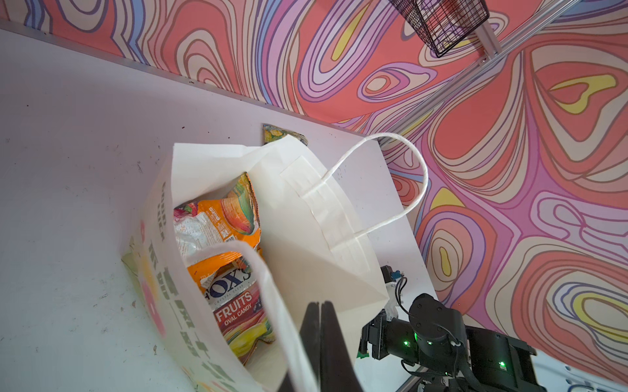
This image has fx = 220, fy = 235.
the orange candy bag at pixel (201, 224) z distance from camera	25.1 centimeters
